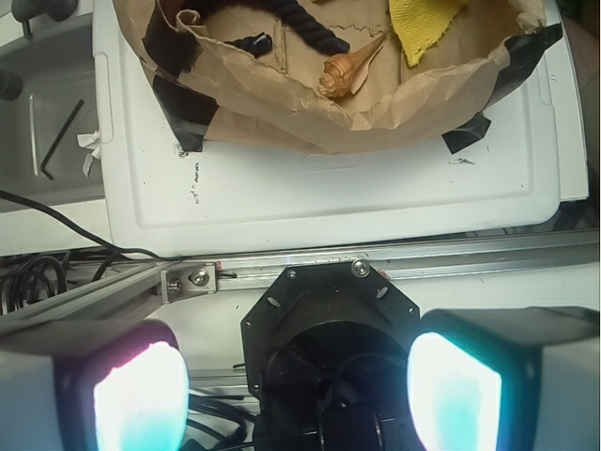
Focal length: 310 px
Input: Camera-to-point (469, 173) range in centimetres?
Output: approximately 27.8 centimetres
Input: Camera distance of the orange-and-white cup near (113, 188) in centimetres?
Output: The camera can't see the orange-and-white cup from here.
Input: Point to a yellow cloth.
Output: (423, 27)
